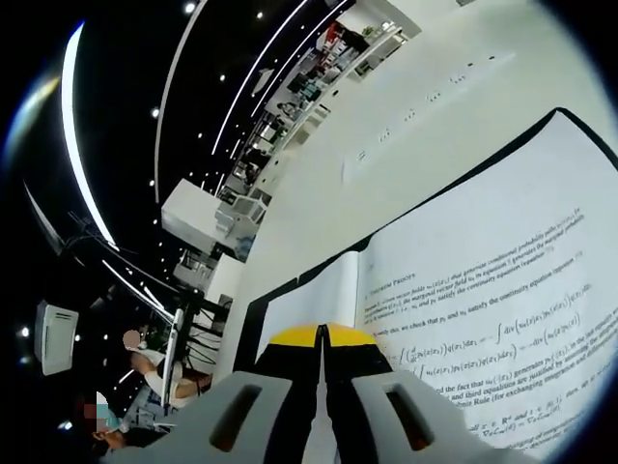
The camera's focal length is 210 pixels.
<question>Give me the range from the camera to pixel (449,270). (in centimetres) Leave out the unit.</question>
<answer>8.1</answer>
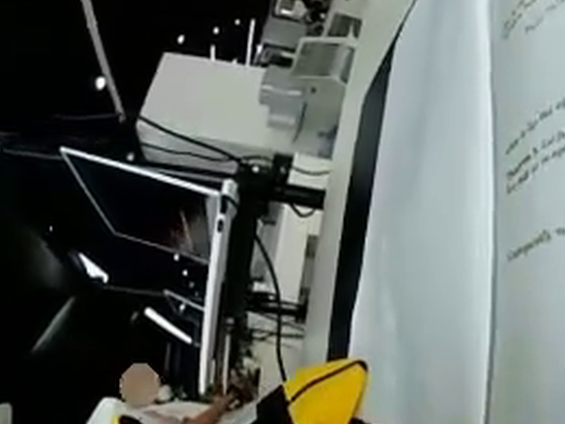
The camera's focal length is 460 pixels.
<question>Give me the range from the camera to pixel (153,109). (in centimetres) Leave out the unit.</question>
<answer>467.5</answer>
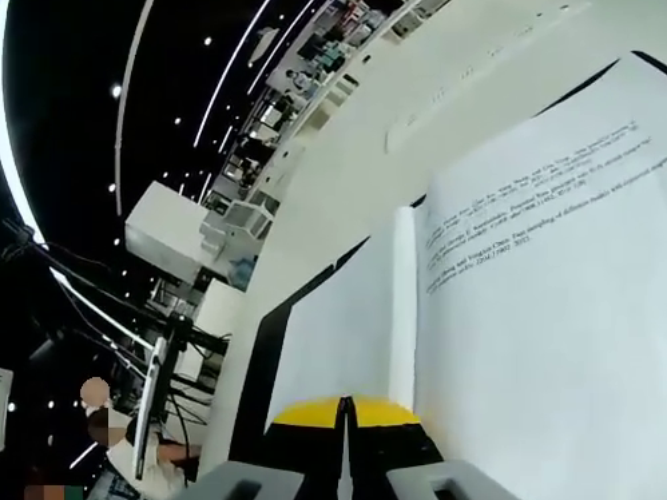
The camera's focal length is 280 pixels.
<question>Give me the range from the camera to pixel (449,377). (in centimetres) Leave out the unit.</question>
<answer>9.2</answer>
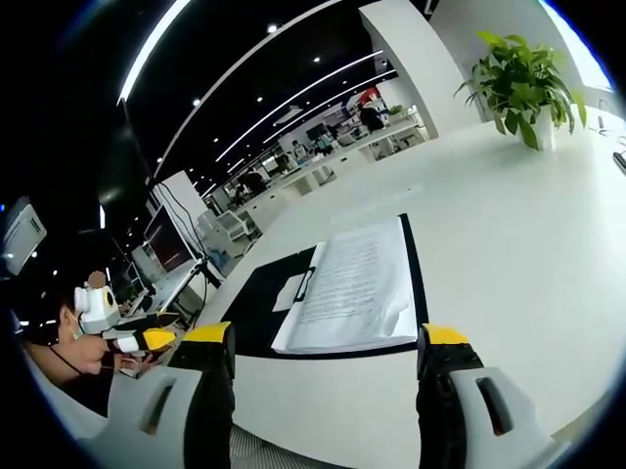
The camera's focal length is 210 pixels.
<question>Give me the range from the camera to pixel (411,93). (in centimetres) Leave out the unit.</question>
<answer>218.0</answer>
